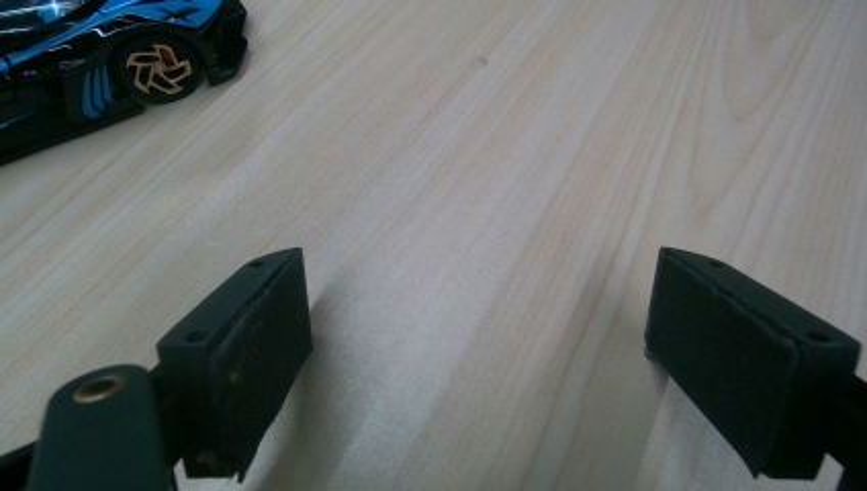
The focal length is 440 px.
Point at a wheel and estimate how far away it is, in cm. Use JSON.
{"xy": [154, 60], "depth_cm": 12.6}
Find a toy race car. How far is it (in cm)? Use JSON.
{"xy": [101, 56], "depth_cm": 11.8}
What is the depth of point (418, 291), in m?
0.106
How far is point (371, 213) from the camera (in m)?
0.117
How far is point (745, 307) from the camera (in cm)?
6.4
